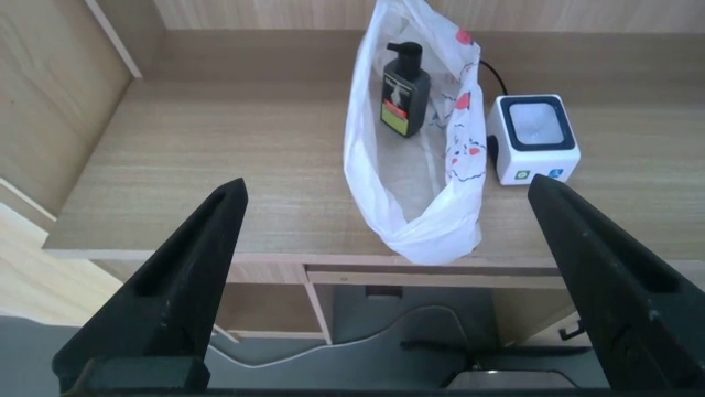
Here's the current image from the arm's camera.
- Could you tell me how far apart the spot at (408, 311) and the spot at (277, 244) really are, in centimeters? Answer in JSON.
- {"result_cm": 74.7}
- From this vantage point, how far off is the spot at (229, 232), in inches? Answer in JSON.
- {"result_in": 4.6}
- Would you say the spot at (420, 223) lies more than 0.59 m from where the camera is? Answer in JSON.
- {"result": false}
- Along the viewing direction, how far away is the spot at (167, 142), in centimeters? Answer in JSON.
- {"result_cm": 52.9}
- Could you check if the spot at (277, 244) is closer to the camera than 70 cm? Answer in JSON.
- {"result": true}
